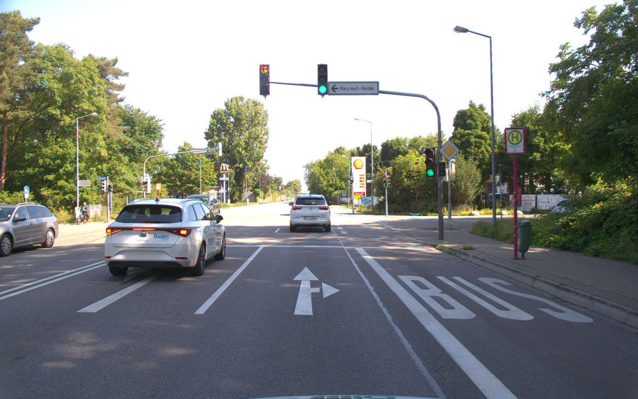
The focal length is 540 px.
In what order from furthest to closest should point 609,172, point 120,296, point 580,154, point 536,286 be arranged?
point 580,154, point 609,172, point 536,286, point 120,296

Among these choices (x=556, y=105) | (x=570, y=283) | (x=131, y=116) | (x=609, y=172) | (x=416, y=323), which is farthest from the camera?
(x=131, y=116)

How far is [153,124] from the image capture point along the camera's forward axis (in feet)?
240

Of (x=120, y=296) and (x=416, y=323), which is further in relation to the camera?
(x=120, y=296)

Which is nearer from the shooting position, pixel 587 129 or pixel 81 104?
pixel 587 129

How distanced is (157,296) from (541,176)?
46444 mm

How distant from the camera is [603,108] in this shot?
78.8ft

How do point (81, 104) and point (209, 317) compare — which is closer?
point (209, 317)

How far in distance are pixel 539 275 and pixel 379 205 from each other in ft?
134

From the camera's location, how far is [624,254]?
12.6 metres

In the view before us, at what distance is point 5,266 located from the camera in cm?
1254

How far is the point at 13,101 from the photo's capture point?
4564cm

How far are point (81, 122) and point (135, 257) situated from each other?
46.2m

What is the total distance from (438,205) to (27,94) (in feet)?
125

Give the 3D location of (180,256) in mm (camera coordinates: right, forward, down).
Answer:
(-2557, 9550, 1022)

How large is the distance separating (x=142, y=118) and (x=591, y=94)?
6109 cm

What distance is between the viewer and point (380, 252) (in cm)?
1547

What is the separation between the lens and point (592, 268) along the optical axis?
11.1m

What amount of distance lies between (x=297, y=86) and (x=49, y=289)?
13.5 metres

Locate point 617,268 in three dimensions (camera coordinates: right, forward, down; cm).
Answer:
(616, 1126, 144)

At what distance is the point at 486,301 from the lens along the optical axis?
827 centimetres

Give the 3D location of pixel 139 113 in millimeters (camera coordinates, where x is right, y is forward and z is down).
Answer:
(-25605, 74278, -10910)

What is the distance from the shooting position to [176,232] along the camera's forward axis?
31.5 ft
